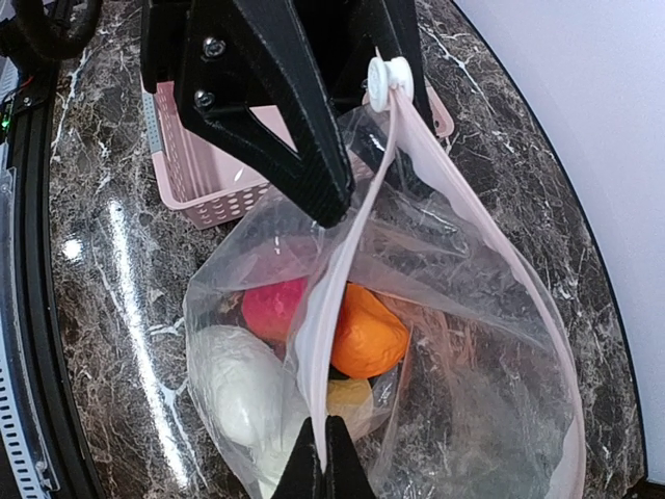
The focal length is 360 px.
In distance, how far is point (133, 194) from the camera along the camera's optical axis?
0.360 m

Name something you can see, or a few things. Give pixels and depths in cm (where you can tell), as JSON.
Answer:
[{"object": "zip-top bag", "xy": [478, 416]}, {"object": "white slider", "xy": [390, 78], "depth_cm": 8.5}, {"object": "pinkish-white zipper", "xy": [343, 270]}]

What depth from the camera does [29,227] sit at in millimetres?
329

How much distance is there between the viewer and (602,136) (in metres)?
0.389

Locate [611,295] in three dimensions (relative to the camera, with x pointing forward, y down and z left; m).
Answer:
(0.409, 0.068, -0.432)

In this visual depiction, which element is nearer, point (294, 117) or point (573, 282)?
point (294, 117)

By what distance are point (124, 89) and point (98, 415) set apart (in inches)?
15.90

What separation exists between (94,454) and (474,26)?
0.871m

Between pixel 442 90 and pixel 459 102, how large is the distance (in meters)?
0.030

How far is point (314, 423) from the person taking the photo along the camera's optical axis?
7.7 centimetres

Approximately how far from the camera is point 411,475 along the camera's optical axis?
30.5 cm

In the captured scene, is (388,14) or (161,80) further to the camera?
(161,80)

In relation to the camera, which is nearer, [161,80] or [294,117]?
[294,117]

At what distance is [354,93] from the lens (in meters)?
0.128

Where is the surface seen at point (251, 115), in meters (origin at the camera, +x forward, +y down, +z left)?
(0.114, -0.046, 0.024)

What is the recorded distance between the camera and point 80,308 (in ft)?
1.041

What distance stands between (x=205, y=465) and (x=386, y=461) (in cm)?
17.9

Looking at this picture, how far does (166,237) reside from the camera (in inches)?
13.85
